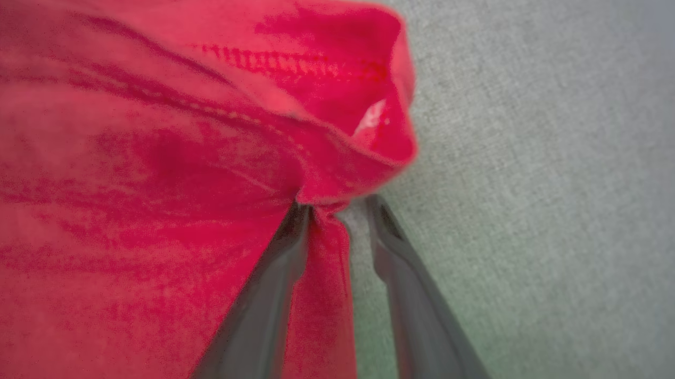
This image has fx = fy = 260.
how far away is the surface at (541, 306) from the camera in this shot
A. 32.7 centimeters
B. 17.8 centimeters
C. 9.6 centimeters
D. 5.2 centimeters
C

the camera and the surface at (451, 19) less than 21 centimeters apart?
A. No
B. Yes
B

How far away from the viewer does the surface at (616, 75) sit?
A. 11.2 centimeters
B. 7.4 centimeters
A

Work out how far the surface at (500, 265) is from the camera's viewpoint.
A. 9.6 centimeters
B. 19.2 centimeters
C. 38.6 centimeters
A

